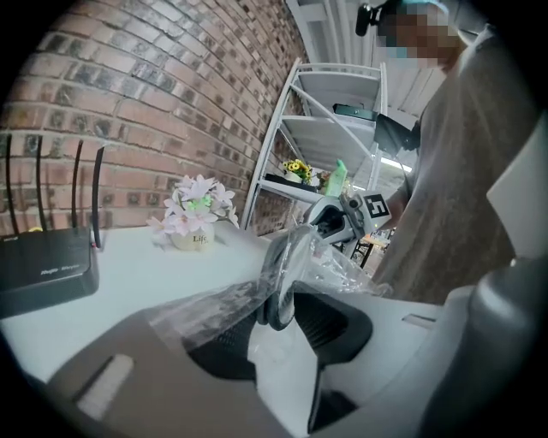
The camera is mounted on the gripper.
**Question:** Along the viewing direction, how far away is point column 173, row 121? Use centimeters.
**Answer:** 29 cm

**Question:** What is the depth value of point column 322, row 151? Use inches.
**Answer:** 38 in

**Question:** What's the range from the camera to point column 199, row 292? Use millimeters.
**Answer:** 202 mm

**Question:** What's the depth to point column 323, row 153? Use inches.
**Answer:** 39 in

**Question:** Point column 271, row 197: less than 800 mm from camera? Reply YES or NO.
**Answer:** NO

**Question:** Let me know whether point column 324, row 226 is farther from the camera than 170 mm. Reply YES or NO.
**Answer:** YES

